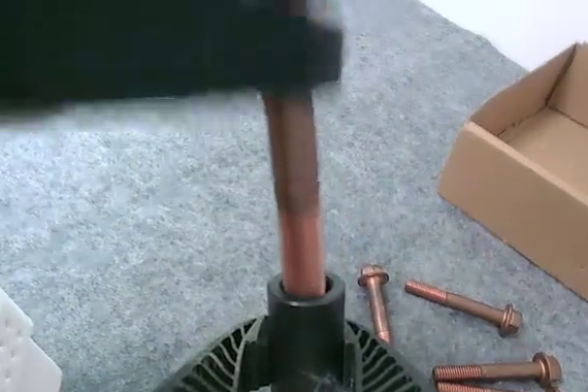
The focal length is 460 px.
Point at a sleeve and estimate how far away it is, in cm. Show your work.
Pixel: (304, 361)
Edges: (267, 349), (344, 350)
Size in the image = √((344 − 267)² + (350 − 349)²) = 77 px
Physical size ≈ 2.0 cm
Depth = focal length × physical size / size in the image = 460 × 2.0 / 77 = 11.9 cm
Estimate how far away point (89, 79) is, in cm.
9.1
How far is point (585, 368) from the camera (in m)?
0.295
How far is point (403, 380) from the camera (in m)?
0.102
